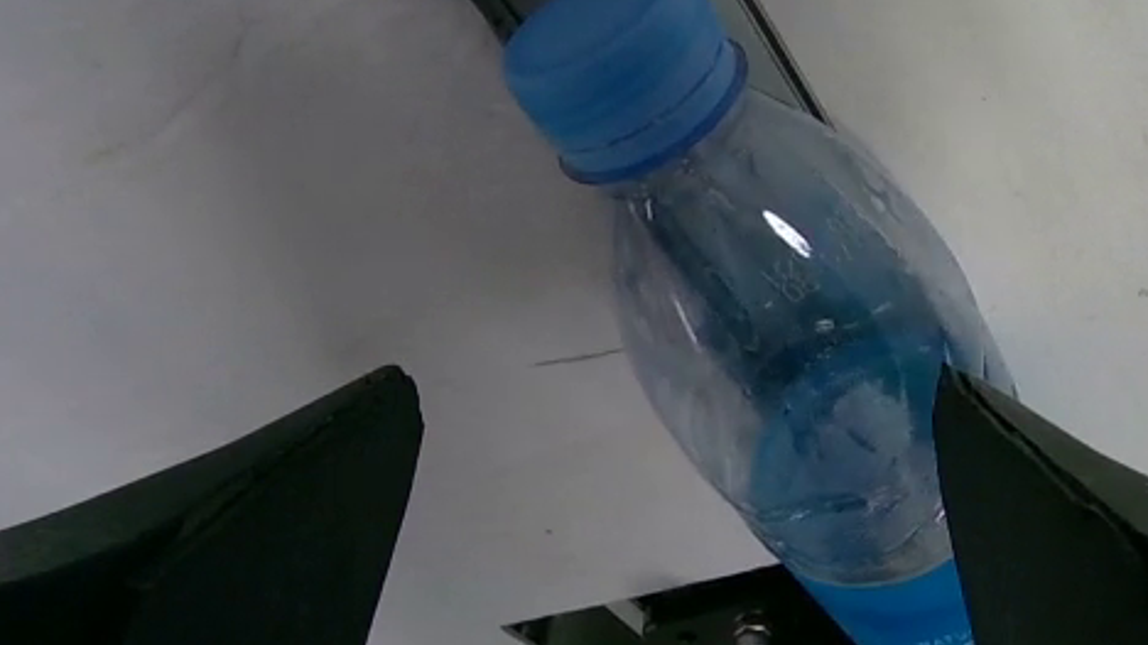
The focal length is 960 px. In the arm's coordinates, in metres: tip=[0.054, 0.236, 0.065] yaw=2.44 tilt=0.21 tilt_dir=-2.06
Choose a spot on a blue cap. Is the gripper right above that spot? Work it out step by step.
Blue cap: pixel (626, 69)
Spot straight below the gripper: (697, 203)
Gap right in the picture ≈ -0.007 m
Gap up in the picture ≈ 0.045 m
Picture right, in the arm's axes = (cos(yaw), sin(yaw)) = (cos(2.44), sin(2.44)) = (-0.764, 0.645)
Picture up, in the arm's axes = (-sin(yaw), cos(yaw)) = (-0.645, -0.764)
Move = gap right × picture right + gap up × picture up = -0.007 × (-0.764, 0.645) + 0.045 × (-0.645, -0.764) = (-0.024, -0.039) m
Goal = tip + move = (0.054, 0.236) + (-0.024, -0.039) = (0.030, 0.197) m
Length of the move = √((-0.024)² + (-0.039)²) = 0.046 m
Lined up (within 0.02 m)? 0.046 ≥ 0.02, so no
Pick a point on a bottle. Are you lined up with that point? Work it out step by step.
Bottle: pixel (795, 305)
Spot straight below the gripper: (697, 203)
Gap right in the picture ≈ 0.018 m
Gap up in the picture ≈ 0.008 m, after correcting for the viewing angle (in raw pixels, the point is below the landing spot)
Picture right, in the arm's axes = (cos(yaw), sin(yaw)) = (cos(2.44), sin(2.44)) = (-0.764, 0.645)
Picture up, in the arm's axes = (-sin(yaw), cos(yaw)) = (-0.645, -0.764)
Move = gap right × picture right + gap up × picture up = 0.018 × (-0.764, 0.645) + 0.008 × (-0.645, -0.764) = (-0.019, 0.005) m
Goal = tip + move = (0.054, 0.236) + (-0.019, 0.005) = (0.035, 0.241) m
Length of the move = √((-0.019)² + 0.005²) = 0.01965 m
Lined up (within 0.02 m)? 0.01965 < 0.02, so yes
